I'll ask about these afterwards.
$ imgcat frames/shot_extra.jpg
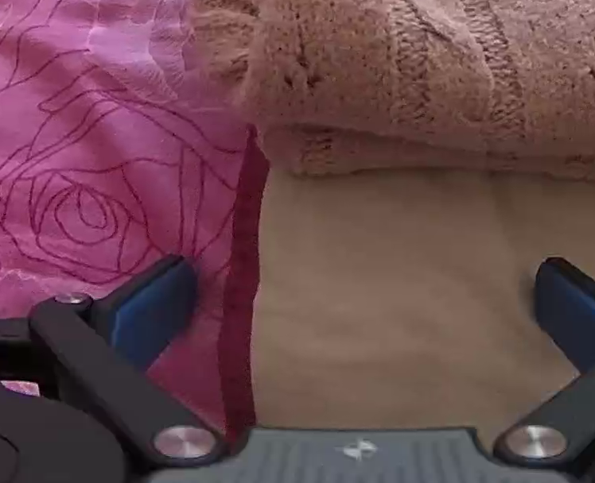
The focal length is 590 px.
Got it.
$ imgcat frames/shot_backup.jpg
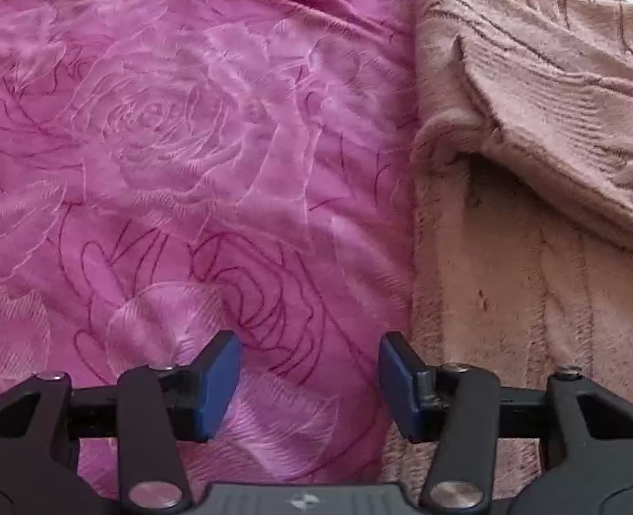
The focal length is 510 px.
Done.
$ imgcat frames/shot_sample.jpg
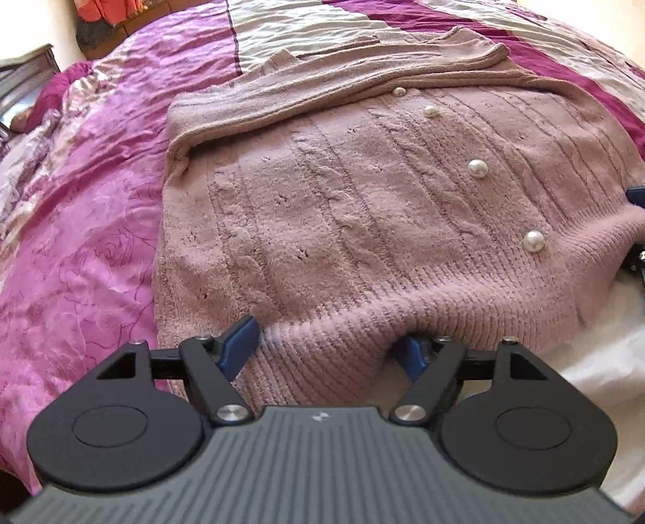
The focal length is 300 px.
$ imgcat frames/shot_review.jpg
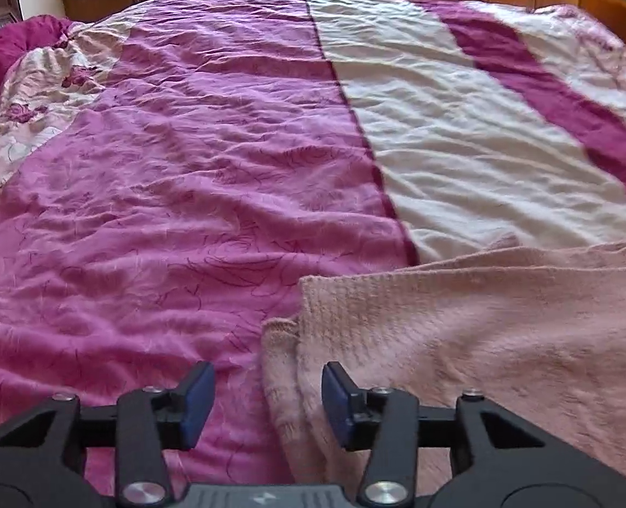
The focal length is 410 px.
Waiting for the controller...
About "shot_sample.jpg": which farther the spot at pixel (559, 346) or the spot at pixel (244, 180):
The spot at pixel (244, 180)
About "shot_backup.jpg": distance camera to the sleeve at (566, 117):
8 in
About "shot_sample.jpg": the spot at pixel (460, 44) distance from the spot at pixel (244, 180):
14 in
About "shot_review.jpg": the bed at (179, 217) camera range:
13 in
